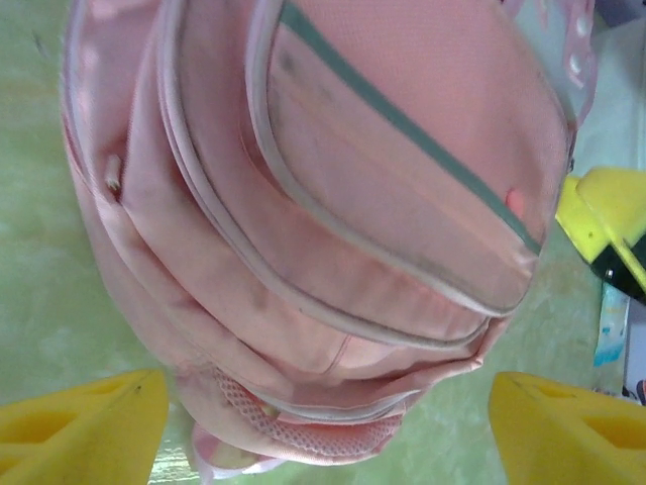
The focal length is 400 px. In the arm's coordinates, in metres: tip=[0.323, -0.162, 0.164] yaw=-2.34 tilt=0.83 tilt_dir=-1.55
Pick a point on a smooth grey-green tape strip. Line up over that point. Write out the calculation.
Smooth grey-green tape strip: pixel (293, 17)
Where the gripper would land: (218, 325)
Error right in the picture: about 0.012 m
Error up in the picture: about 0.107 m
Picture right, in the arm's axes = (cos(yaw), sin(yaw)) = (cos(-2.34), sin(-2.34)) = (-0.696, -0.718)
Picture up, in the arm's axes = (-sin(yaw), cos(yaw)) = (0.718, -0.696)
Move = error right * picture right + error up * picture up = 0.012 * (-0.696, -0.718) + 0.107 * (0.718, -0.696) = (0.068, -0.083) m
New position = tip + move = (0.323, -0.162) + (0.068, -0.083) = (0.391, -0.245) m
Distance to move = sqrt(0.068^2 + (-0.083)^2) = 0.107 m
Lined up already (within 0.02 m)? 0.107 >= 0.02, so no
